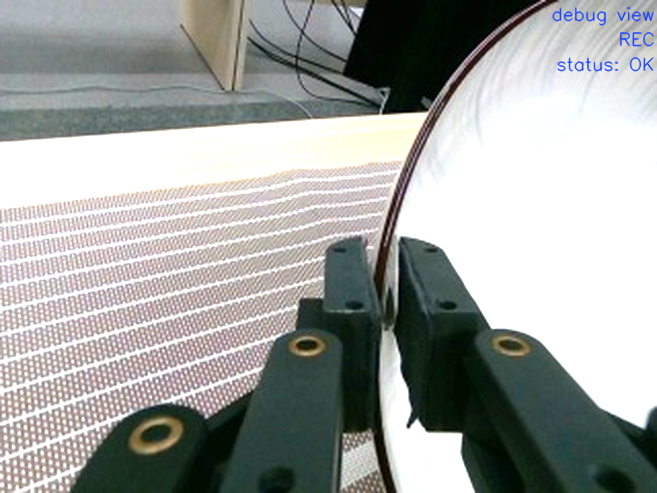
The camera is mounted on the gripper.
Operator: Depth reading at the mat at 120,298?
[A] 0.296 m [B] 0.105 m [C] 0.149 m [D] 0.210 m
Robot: [D]
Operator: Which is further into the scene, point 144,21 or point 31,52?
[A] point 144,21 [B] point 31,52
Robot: [A]
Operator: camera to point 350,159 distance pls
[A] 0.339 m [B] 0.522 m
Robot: [A]
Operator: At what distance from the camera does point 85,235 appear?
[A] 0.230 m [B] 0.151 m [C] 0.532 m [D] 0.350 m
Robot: [A]
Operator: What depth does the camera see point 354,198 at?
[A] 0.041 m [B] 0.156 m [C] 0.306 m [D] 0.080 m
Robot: [C]
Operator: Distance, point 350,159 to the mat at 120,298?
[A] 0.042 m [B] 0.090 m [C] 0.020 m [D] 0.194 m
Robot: [D]
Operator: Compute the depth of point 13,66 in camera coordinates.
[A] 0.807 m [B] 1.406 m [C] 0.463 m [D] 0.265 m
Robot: [B]
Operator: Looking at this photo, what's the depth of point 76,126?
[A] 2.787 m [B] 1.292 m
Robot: [B]
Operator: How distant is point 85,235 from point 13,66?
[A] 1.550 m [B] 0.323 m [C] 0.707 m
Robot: [A]
